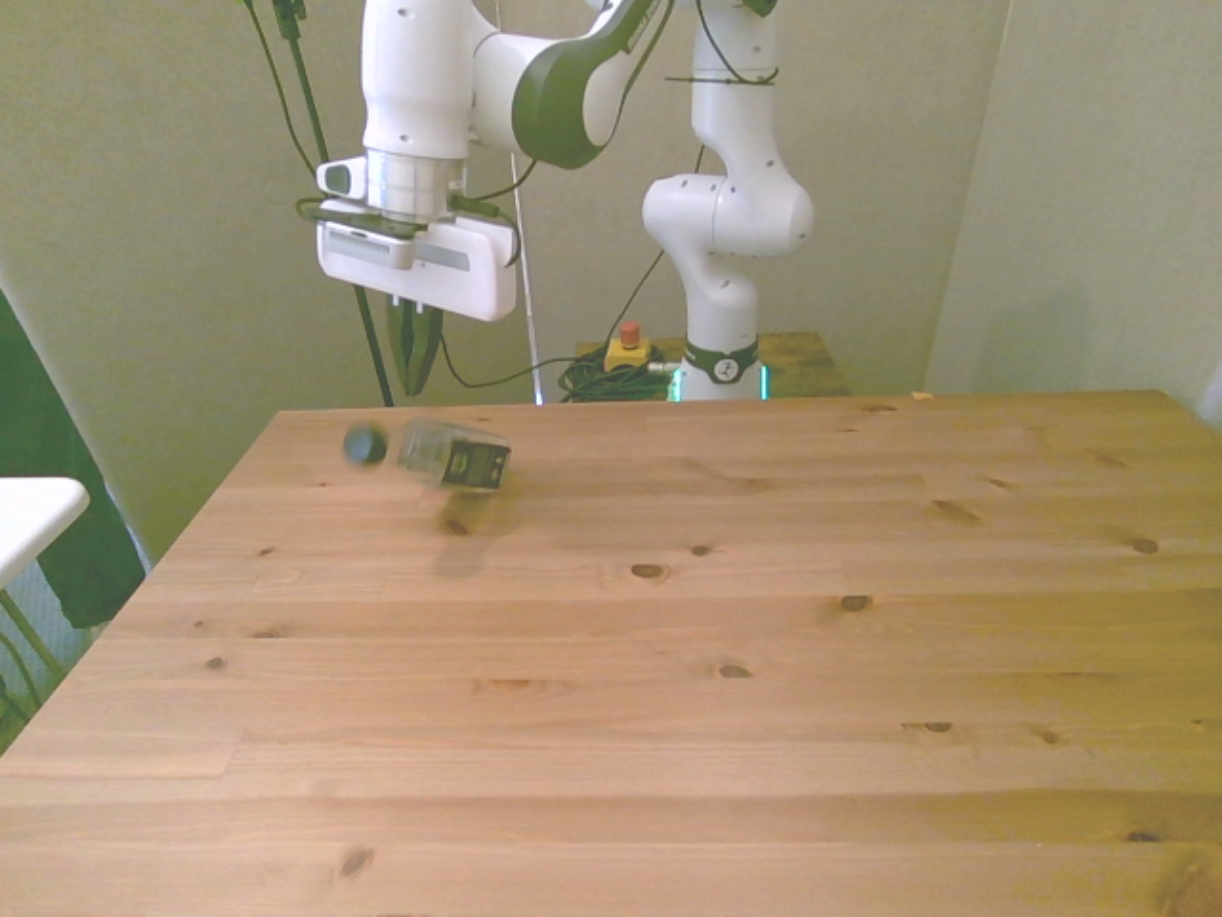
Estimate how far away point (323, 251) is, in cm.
68.6
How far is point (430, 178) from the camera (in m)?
0.597
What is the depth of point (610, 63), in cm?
60.6
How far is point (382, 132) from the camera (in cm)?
58.3
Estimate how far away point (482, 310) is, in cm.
63.7
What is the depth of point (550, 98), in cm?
58.4
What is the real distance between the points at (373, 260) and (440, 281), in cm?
7.4
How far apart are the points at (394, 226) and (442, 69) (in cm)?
13.0
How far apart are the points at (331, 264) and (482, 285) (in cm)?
16.8
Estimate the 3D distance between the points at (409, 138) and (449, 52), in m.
0.070
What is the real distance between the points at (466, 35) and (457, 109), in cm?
5.4
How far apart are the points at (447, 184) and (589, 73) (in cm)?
14.3
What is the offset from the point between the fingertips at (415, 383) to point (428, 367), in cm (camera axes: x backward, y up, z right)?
0.8, 1.4, 1.5
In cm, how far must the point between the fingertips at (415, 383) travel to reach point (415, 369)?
2.4
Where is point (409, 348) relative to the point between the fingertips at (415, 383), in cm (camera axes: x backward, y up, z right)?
2.8, 3.0, 0.2
